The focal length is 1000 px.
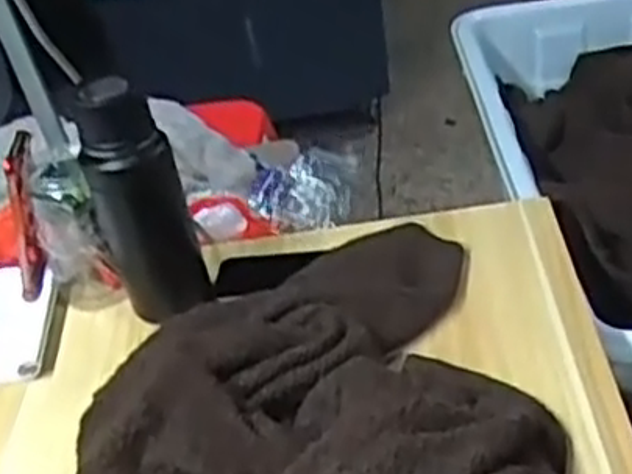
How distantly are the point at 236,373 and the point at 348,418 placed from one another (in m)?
0.141

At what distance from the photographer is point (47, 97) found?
101.0 cm

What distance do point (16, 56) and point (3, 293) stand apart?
0.261 meters

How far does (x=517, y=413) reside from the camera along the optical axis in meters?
0.772

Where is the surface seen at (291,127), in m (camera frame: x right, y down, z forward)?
(-0.056, -0.270, 2.581)

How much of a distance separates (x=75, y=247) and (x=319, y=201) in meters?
0.272

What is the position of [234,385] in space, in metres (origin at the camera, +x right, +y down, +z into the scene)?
(-0.066, 0.123, 0.837)

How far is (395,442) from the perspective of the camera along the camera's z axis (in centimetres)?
72.0

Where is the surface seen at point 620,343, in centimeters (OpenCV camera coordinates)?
(30.8, 10.7, 98.7)

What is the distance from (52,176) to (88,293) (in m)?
0.135

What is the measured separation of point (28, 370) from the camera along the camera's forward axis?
3.244 feet

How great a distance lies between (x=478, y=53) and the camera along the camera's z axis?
1.485 metres

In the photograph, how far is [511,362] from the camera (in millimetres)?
874

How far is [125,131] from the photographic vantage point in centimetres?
92.7

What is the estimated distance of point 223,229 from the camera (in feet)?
4.065

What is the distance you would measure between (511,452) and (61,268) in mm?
539

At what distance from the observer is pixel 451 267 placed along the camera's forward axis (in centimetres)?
98.4
